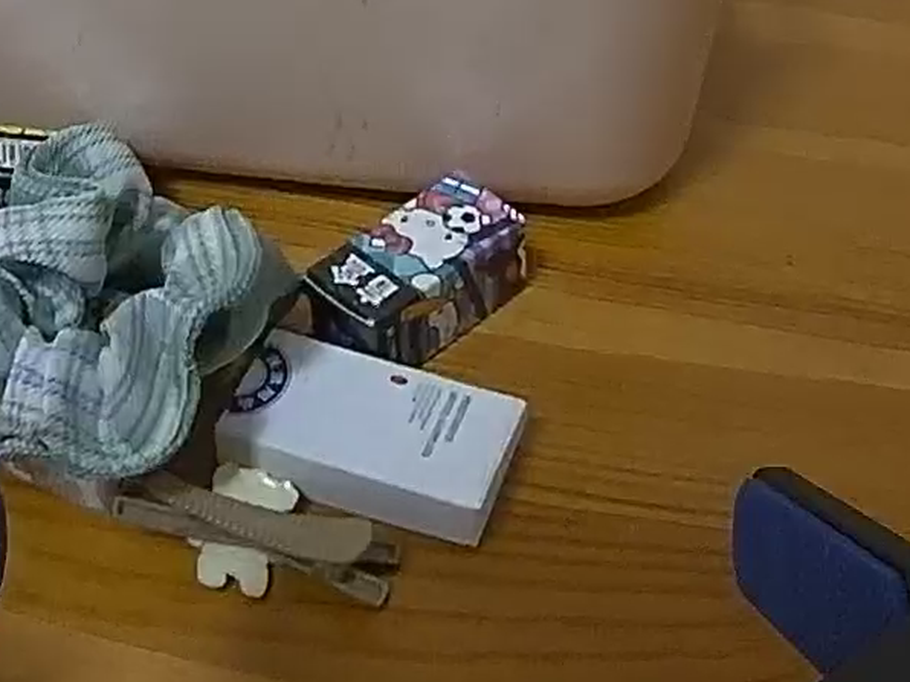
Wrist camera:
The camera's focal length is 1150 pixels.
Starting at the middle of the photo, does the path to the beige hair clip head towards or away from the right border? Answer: away from
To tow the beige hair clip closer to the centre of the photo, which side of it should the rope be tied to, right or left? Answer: right
